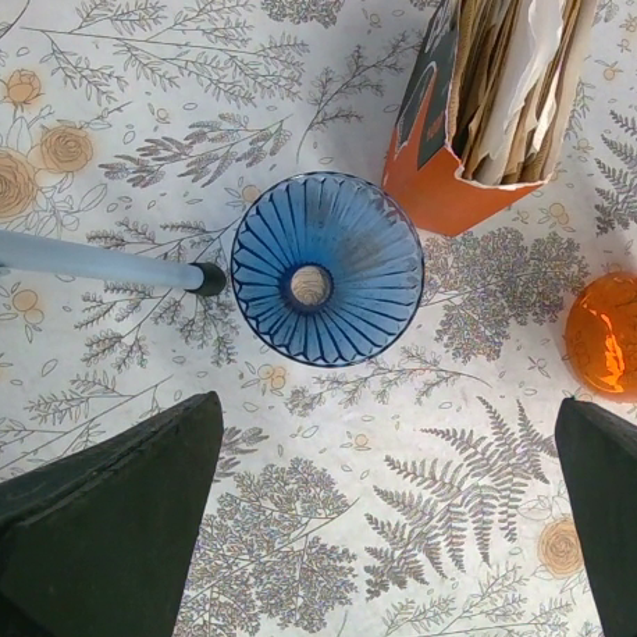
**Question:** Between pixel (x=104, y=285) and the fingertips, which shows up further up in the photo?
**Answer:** pixel (x=104, y=285)

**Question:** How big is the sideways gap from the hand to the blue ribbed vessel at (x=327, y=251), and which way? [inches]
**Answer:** left: 1.6

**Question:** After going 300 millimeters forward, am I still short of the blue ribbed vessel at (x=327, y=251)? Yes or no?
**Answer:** no

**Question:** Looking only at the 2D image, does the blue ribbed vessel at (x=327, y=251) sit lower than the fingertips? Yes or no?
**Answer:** no

